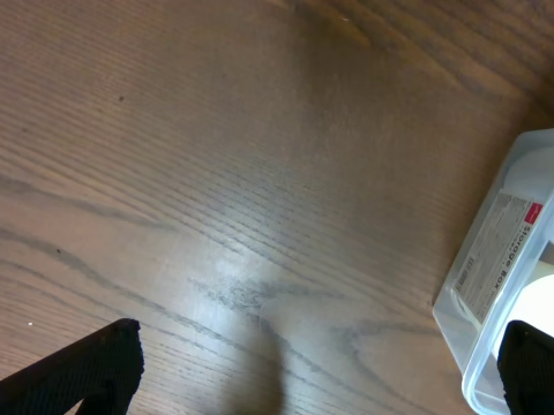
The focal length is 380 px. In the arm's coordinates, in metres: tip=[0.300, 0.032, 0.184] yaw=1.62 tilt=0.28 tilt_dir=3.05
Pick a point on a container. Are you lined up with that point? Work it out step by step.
Container: pixel (506, 243)
Where the gripper would land: (304, 206)
Offset right in the picture ~ 0.121 m
Offset up in the picture ~ -0.011 m
Picture right, in the arm's axes = (cos(yaw), sin(yaw)) = (cos(1.62), sin(1.62)) = (-0.049, 0.999)
Picture up, in the arm's axes = (-sin(yaw), cos(yaw)) = (-0.999, -0.049)
Move = offset right * picture right + offset up * picture up = 0.121 * (-0.049, 0.999) + (-0.011) * (-0.999, -0.049) = (0.005, 0.121) m
Target = tip + move = (0.300, 0.032) + (0.005, 0.121) = (0.305, 0.153) m
Distance to move = sqrt(0.005**2 + 0.121**2) = 0.121 m
Lined up (within 0.02 m)? 0.121 >= 0.02, so no
